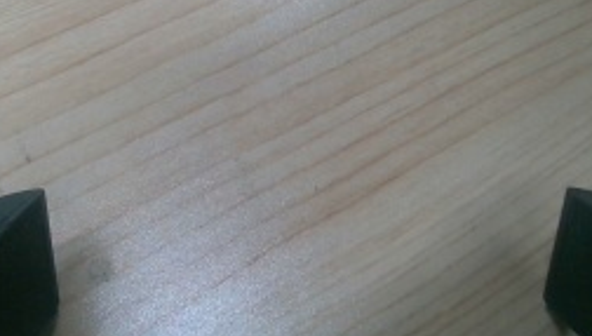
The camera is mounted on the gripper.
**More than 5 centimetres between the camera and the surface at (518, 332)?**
yes

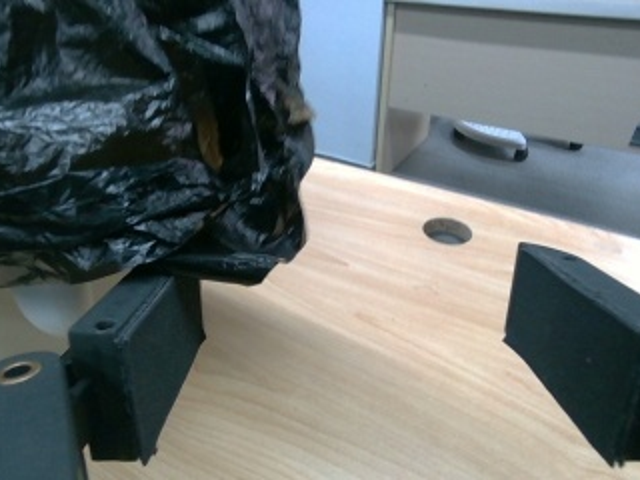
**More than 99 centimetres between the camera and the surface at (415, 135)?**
yes

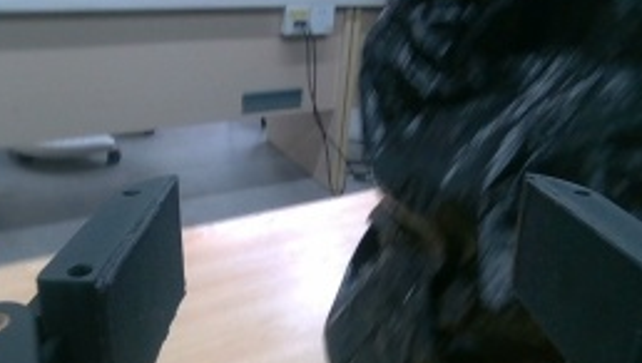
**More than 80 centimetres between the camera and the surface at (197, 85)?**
yes

